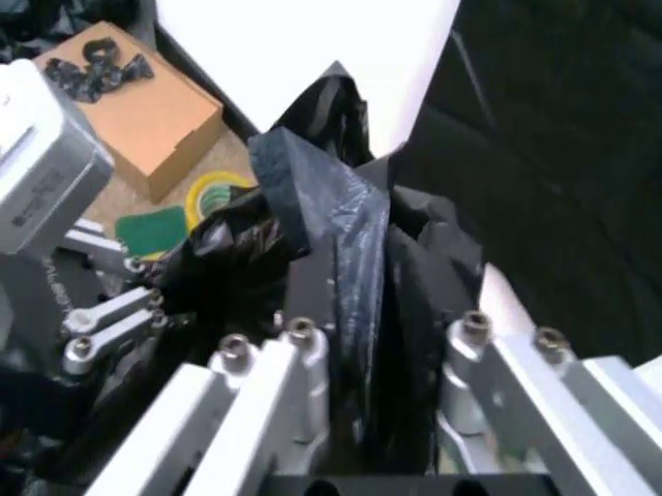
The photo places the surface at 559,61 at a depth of 28.2 cm.
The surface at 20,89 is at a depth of 11.3 cm.
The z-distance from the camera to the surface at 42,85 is 11.5 cm.
